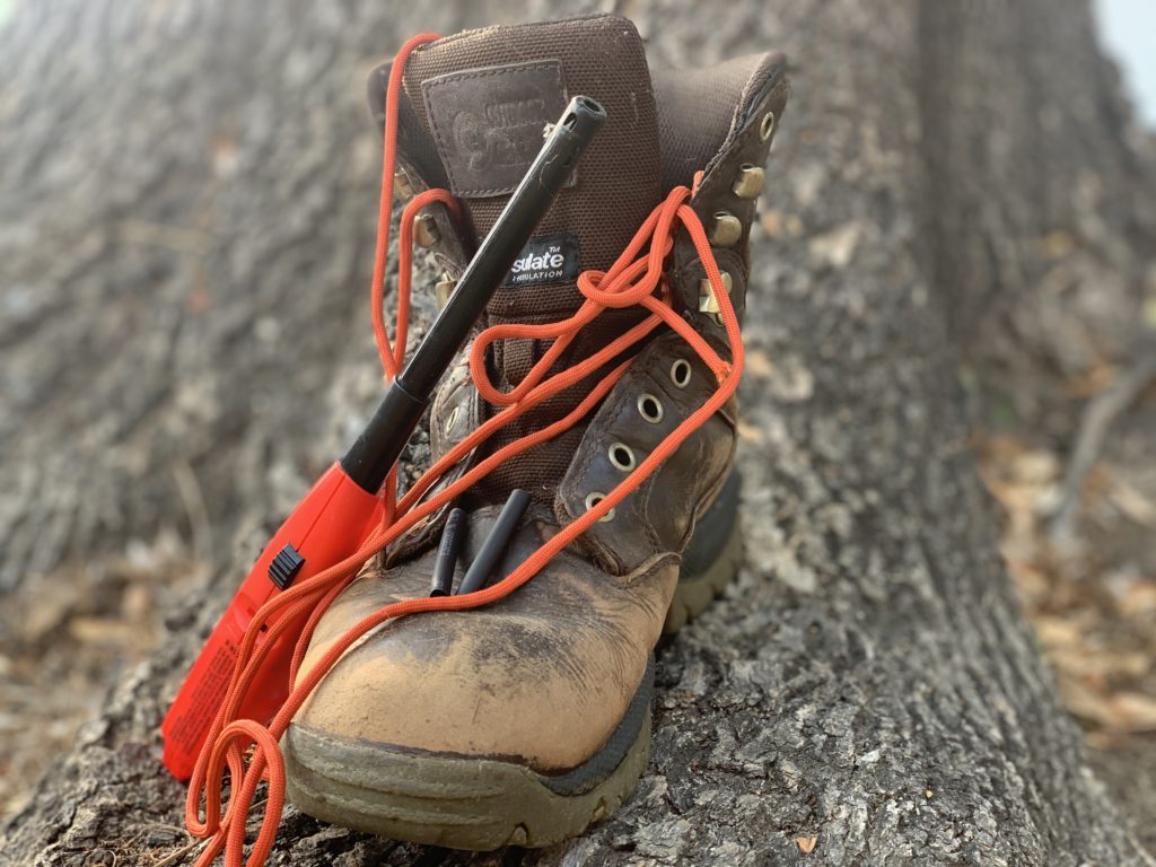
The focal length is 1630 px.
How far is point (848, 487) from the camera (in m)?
0.72
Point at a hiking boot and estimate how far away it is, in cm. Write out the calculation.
Location: (646, 560)
Edges: (467, 849), (629, 22)
Size in pixels = √((629 − 467)² + (849 − 22)²) = 843 px
Real size ≈ 28.3 cm
Distance = focal length × real size ÷ size in pixels = 1630 × 28.3 ÷ 843 = 54.7 cm
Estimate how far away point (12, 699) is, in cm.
78.4
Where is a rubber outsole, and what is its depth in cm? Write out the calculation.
Location: (485, 782)
Edges: (340, 824), (738, 561)
Size in pixels = √((738 − 340)² + (824 − 561)²) = 477 px
Real size ≈ 14.0 cm
Distance = focal length × real size ÷ size in pixels = 1630 × 14.0 ÷ 477 = 47.8 cm
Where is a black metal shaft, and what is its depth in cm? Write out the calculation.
Location: (470, 297)
Edges: (355, 481), (590, 99)
Size in pixels = √((590 − 355)² + (481 − 99)²) = 448 px
Real size ≈ 14.7 cm
Distance = focal length × real size ÷ size in pixels = 1630 × 14.7 ÷ 448 = 53.5 cm
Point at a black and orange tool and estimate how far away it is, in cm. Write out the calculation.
Location: (365, 462)
Edges: (171, 771), (590, 101)
Size in pixels = √((590 − 171)² + (771 − 101)²) = 790 px
Real size ≈ 26.7 cm
Distance = focal length × real size ÷ size in pixels = 1630 × 26.7 ÷ 790 = 55.1 cm
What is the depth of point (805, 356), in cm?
77.3
